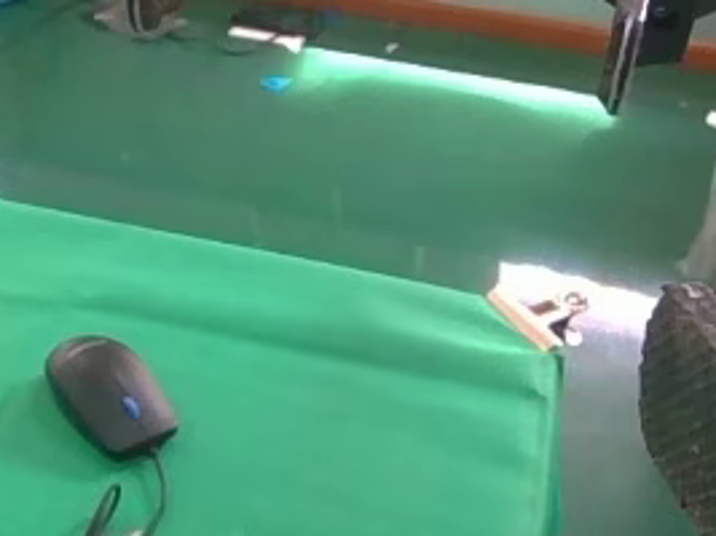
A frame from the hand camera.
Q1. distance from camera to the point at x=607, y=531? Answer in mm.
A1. 1823mm

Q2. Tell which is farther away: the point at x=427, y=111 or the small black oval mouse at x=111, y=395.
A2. the point at x=427, y=111

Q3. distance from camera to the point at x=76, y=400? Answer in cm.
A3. 72.8cm

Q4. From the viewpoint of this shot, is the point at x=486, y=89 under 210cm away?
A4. no

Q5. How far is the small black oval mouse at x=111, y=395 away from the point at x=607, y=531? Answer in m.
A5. 1.253m

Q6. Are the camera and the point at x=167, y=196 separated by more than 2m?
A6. yes

